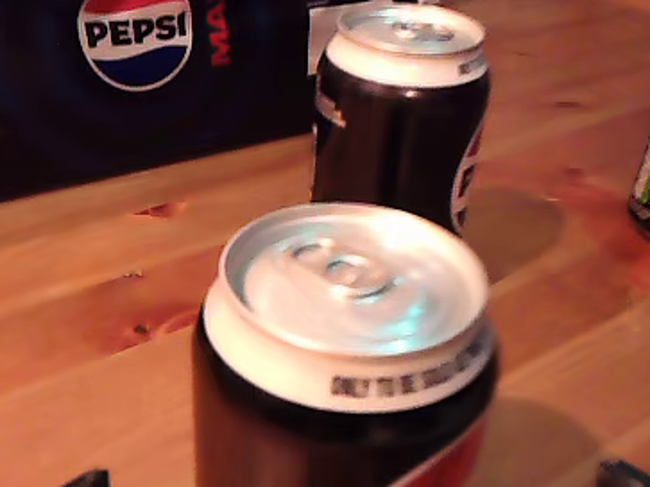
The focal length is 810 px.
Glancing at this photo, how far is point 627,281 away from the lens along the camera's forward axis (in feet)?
1.238

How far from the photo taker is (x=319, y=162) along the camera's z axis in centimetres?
31.7

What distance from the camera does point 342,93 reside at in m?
0.295

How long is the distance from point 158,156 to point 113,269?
0.100m

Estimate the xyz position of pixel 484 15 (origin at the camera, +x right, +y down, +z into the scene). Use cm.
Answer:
(14.0, -20.0, 73.5)

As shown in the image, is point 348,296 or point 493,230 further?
point 493,230

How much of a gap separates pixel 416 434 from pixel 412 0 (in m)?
0.397

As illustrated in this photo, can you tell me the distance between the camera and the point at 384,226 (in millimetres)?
181

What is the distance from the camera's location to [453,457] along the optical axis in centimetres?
15.9

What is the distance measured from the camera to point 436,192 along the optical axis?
30.8 centimetres

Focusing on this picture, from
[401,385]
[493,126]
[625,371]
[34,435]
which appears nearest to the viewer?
[401,385]

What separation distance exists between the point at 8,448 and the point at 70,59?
7.80 inches

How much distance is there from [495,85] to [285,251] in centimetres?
45.4

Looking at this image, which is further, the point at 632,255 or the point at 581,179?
the point at 581,179

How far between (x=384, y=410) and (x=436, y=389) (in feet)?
0.037

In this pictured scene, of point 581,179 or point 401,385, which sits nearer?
point 401,385

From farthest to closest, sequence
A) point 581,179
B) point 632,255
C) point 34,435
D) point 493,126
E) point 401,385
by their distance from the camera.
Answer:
point 493,126
point 581,179
point 632,255
point 34,435
point 401,385

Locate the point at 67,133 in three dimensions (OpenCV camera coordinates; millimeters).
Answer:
(-125, -53, 399)

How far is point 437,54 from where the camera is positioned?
0.285 metres

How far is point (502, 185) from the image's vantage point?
0.455 m

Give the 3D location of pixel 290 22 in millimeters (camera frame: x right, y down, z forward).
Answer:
(-18, -120, 453)

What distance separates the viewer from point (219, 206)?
0.409 metres

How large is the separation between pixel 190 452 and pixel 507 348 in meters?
0.137
